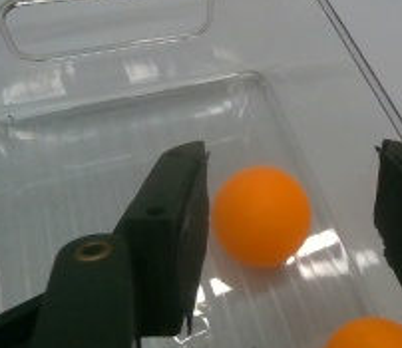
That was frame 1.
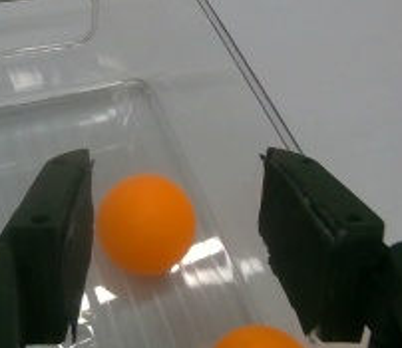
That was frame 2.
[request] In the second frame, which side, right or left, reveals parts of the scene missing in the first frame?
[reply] right
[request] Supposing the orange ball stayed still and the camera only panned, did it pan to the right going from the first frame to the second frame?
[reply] yes
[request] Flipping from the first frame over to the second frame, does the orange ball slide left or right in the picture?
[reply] left
